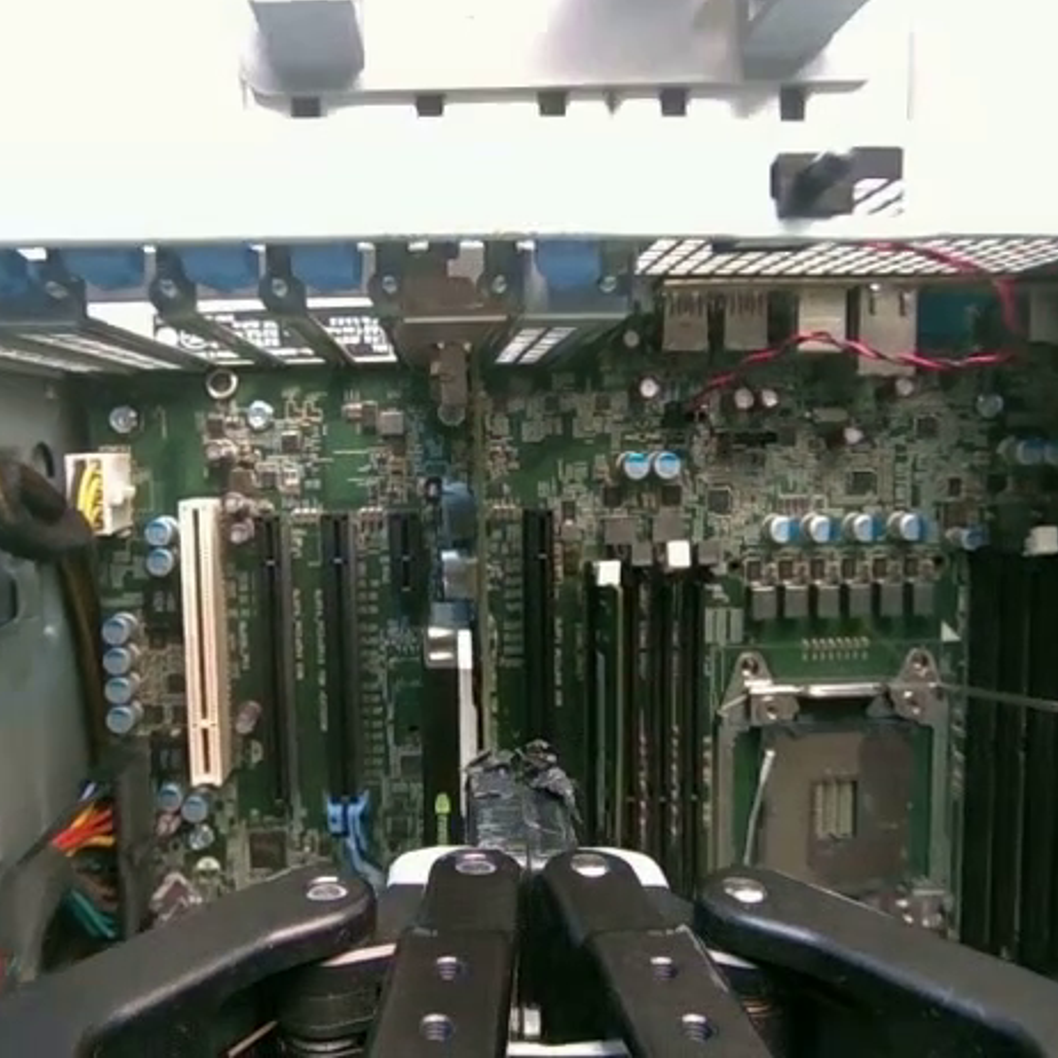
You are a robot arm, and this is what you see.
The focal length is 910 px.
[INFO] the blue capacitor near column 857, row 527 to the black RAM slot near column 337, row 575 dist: 162 mm
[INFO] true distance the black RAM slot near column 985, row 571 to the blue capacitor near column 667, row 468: 110 mm
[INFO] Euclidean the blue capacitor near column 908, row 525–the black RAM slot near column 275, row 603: 197 mm
